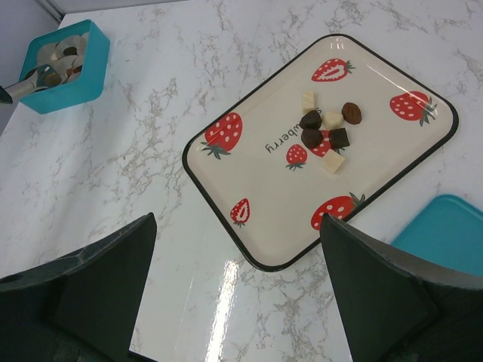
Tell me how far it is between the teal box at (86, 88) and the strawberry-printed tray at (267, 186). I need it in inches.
18 inches
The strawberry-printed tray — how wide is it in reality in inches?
14 inches
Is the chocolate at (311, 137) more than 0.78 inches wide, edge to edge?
yes
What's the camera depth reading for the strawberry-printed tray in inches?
18 inches
